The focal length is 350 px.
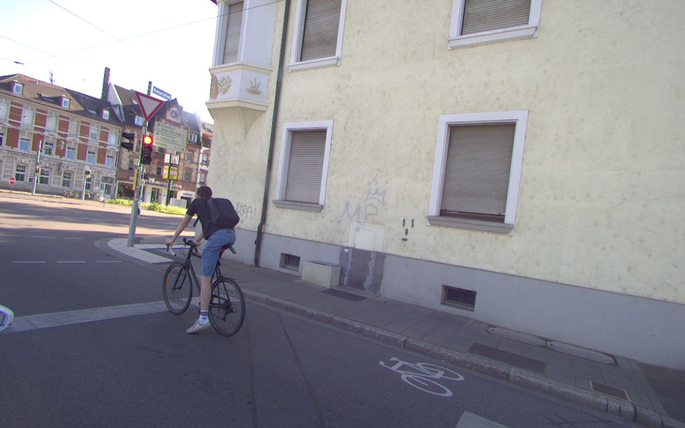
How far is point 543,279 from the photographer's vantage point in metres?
5.81

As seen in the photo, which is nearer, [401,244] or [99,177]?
[401,244]

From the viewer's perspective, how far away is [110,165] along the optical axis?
54.1m

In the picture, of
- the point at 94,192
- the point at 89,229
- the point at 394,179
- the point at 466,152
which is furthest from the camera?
the point at 94,192

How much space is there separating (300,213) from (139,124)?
59.8 meters

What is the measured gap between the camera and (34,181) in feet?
139

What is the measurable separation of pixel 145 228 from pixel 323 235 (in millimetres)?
12659

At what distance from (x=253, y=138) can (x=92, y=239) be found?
6233 millimetres

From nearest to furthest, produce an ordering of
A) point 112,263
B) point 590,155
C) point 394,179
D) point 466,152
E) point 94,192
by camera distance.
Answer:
1. point 590,155
2. point 466,152
3. point 394,179
4. point 112,263
5. point 94,192

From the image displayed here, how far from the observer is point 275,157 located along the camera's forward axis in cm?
901

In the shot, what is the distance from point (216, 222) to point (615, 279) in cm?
579

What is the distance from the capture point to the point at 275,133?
29.6 ft

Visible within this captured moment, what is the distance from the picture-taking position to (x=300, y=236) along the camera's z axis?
8.45 metres

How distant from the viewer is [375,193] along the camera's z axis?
24.6ft

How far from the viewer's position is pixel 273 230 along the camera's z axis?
8924 millimetres

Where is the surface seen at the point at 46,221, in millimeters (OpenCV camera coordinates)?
(-11625, -84, 13737)

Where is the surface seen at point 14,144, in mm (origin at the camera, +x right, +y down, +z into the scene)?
(-41258, -9550, 44132)

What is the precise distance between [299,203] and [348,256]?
6.28ft

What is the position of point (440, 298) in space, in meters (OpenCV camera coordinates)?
(1.81, 1.34, 6.57)

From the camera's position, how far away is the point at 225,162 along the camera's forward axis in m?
10.0

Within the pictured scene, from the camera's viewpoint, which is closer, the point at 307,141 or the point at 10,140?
the point at 307,141

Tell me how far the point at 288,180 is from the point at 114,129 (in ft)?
188

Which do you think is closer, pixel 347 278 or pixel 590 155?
pixel 590 155
